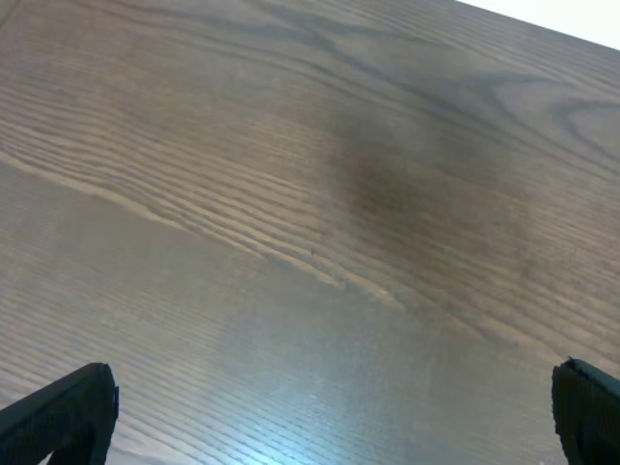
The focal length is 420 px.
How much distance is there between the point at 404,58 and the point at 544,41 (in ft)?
0.519

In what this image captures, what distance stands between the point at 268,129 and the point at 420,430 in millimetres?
319

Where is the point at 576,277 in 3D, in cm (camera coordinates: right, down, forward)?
(25.1, 4.2, 36.9)

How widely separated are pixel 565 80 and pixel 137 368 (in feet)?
1.681

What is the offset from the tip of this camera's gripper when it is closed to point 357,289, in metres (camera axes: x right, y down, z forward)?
(0.035, 0.019, 0.290)

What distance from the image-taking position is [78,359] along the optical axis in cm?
39.1

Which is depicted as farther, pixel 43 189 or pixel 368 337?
pixel 43 189

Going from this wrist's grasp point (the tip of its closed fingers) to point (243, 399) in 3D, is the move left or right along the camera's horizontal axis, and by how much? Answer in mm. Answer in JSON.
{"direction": "left", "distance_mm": 65}

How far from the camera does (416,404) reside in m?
0.354

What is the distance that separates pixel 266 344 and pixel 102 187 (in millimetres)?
226

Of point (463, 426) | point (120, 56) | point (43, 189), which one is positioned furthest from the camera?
point (120, 56)

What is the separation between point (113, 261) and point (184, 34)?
25.9cm

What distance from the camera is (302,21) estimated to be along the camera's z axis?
1.542 ft

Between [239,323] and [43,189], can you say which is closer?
[239,323]

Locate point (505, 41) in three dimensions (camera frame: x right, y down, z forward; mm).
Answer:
(216, -211, 442)

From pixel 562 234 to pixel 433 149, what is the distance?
0.150 metres

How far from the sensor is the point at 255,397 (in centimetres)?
36.9

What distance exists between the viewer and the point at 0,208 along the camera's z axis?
0.438 m

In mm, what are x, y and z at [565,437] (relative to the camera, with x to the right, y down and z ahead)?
(54, 43, 82)

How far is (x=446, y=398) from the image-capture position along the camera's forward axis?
1.157 ft

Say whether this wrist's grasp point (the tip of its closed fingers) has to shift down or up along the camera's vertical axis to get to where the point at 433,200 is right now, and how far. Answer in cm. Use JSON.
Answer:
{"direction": "up", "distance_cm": 6.5}

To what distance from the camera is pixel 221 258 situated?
0.404 metres

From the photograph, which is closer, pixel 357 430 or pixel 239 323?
pixel 357 430

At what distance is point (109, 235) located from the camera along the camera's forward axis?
0.421m

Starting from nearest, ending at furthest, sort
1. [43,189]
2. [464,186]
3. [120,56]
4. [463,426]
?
[463,426] → [464,186] → [43,189] → [120,56]

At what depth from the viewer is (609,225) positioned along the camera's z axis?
37.8cm

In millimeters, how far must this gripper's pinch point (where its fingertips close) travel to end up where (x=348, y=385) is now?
288
